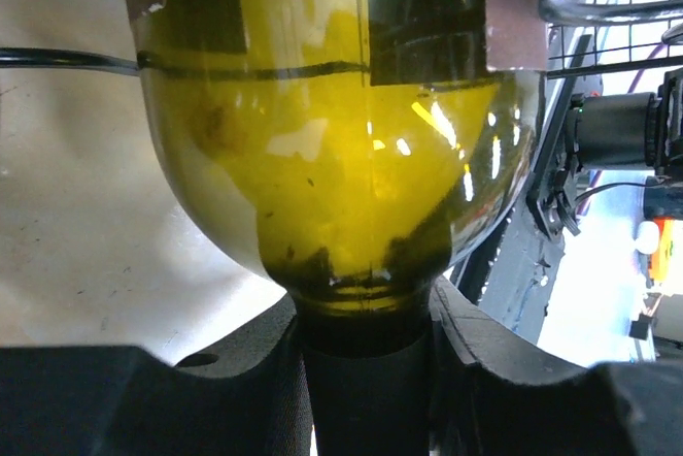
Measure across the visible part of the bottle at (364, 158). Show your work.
Physical size ≈ 6.0 cm
Endpoints: (160, 158), (530, 158)
Size in pixels = 530 - 160 = 370 px
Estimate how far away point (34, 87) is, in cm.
10.0
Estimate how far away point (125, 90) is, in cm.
11.5
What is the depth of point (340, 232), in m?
0.065
